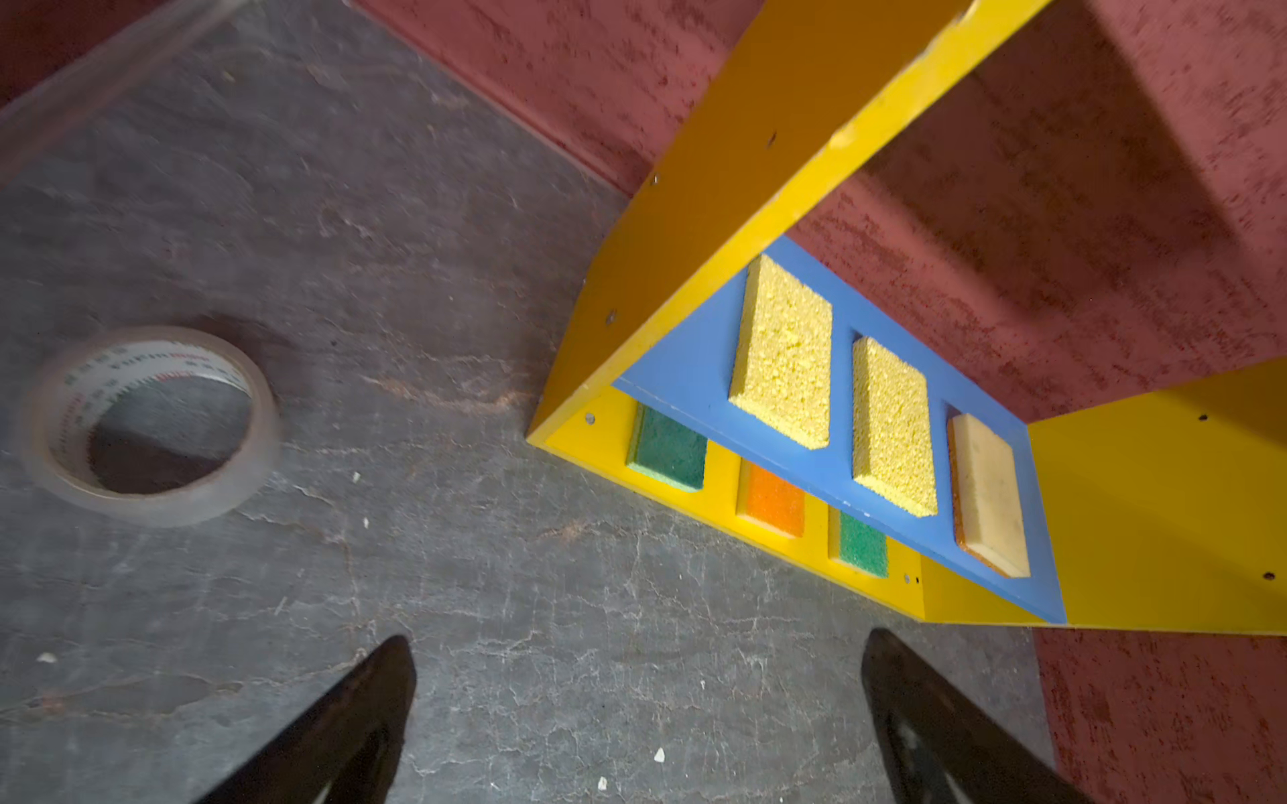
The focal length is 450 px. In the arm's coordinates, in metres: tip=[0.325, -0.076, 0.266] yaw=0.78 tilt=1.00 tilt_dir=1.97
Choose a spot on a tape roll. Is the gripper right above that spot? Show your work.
Tape roll: pixel (149, 424)
Where the gripper would land: (438, 636)
Offset right in the image: about -0.172 m
Offset up in the image: about 0.104 m
Image right, in the arm's axes = (cos(yaw), sin(yaw)) = (cos(0.78), sin(0.78)) = (0.711, 0.703)
Image up, in the arm's axes = (-sin(yaw), cos(yaw)) = (-0.703, 0.711)
Move = offset right * image right + offset up * image up = -0.172 * (0.711, 0.703) + 0.104 * (-0.703, 0.711) = (-0.195, -0.047) m
Goal = tip + move = (0.325, -0.076) + (-0.195, -0.047) = (0.130, -0.123) m
Length of the move = sqrt((-0.195)^2 + (-0.047)^2) = 0.201 m
Lined up (within 0.02 m)? 0.201 >= 0.02, so no
